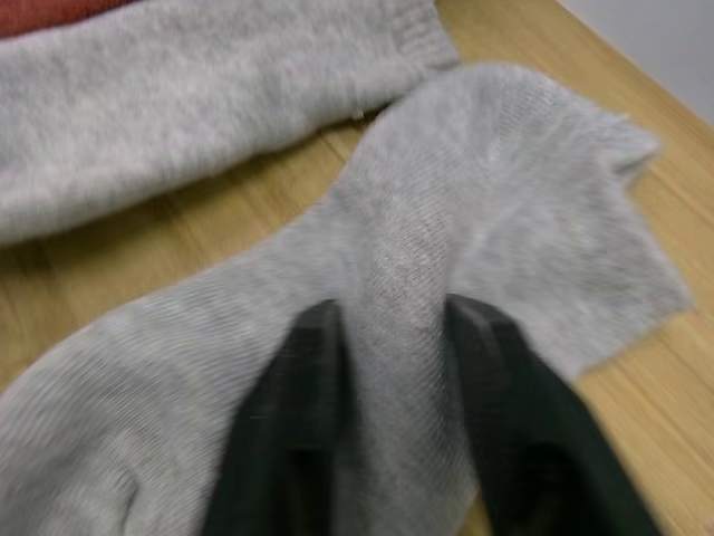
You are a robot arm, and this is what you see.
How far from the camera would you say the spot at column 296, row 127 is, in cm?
12.9 cm
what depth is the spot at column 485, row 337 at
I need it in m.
0.078 m
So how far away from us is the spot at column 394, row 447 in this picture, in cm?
8.7 cm
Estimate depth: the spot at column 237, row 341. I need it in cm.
9.7 cm
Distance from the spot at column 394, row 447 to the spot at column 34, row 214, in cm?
10.1 cm
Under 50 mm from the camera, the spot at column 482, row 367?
No
